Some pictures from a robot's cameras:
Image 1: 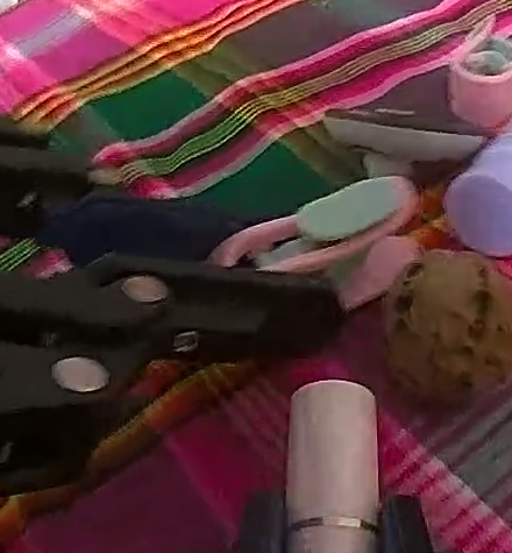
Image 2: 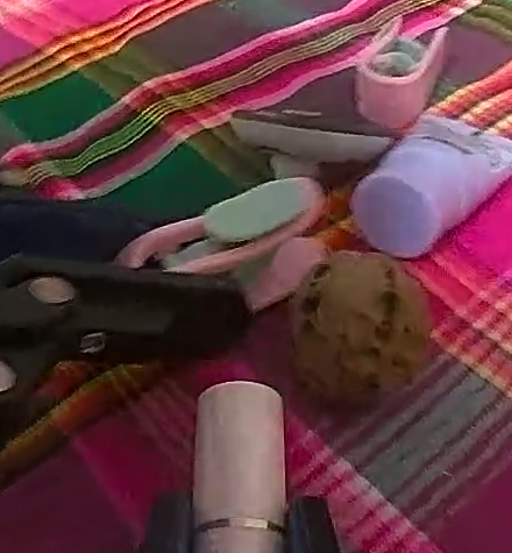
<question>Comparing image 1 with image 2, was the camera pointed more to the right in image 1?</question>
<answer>no</answer>
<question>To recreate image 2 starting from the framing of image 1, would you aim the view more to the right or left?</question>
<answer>right</answer>
